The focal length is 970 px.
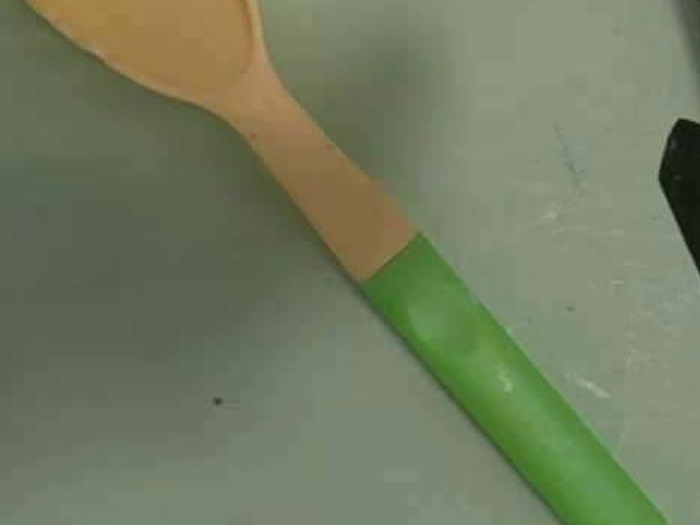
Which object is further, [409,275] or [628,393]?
[628,393]

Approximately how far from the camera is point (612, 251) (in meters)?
0.190

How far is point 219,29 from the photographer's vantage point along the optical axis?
16.4 centimetres

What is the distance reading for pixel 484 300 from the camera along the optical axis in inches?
7.39

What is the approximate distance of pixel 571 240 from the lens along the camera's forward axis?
189mm

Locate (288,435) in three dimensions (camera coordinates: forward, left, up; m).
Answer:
(0.186, 0.012, -0.032)

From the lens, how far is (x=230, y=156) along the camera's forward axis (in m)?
0.178

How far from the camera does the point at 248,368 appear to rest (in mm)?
183

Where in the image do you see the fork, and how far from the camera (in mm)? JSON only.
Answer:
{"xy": [317, 185], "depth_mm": 168}

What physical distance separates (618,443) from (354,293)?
0.058 m

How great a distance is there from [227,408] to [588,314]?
70 millimetres

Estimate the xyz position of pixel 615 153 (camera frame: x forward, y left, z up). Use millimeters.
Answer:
(188, -49, 21)

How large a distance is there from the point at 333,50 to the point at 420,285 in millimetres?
46

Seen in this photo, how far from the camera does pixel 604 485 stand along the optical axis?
0.602 feet

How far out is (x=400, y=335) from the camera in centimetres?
17.6

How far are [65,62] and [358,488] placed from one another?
9.7 cm
